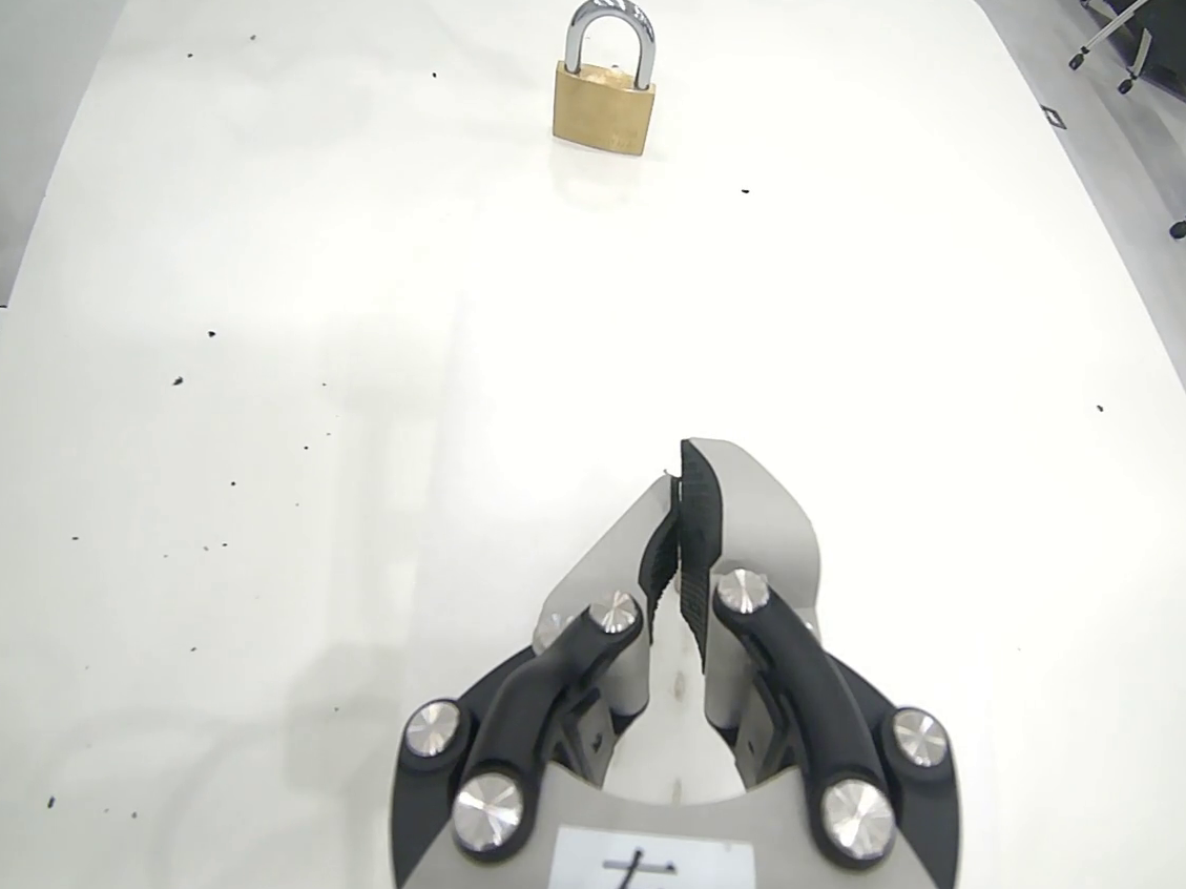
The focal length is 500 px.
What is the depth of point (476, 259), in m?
0.206
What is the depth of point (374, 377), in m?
0.180
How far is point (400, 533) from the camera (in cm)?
16.5
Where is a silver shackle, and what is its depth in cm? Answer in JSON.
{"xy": [603, 6], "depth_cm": 19.3}
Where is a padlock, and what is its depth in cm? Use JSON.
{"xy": [603, 106], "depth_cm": 22.5}
